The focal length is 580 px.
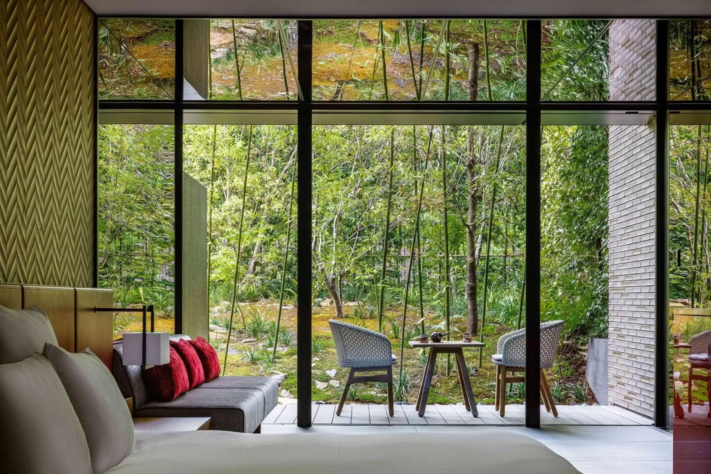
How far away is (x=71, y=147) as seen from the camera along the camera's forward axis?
11.3 ft

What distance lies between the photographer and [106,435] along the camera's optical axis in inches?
77.4

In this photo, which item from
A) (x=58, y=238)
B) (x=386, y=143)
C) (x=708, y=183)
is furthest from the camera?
(x=386, y=143)

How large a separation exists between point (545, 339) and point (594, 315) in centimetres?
68

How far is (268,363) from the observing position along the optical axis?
589 cm

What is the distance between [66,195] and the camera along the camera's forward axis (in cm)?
338

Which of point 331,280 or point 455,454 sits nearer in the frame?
point 455,454

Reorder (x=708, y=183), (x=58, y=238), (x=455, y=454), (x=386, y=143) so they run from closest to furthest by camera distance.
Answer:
(x=455, y=454) → (x=58, y=238) → (x=708, y=183) → (x=386, y=143)

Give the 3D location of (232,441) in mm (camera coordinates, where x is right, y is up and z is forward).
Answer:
(-484, -803, 2293)

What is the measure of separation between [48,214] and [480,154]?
3873mm

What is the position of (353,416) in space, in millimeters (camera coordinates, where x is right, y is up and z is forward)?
(-16, -1593, 5184)

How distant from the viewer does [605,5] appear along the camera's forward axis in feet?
11.2

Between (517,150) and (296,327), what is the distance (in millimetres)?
2864

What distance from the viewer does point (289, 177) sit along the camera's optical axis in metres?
6.04

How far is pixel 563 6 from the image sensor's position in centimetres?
341

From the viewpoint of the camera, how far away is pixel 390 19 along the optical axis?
3.64 meters

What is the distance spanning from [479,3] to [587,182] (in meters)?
2.79

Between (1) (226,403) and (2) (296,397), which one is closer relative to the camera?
(1) (226,403)

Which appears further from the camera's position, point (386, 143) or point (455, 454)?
point (386, 143)

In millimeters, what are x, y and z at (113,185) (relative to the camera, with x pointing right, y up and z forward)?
(-2185, 464, 5266)

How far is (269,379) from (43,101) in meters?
2.73

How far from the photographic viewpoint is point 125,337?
3.23 m

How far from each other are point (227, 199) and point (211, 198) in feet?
0.53
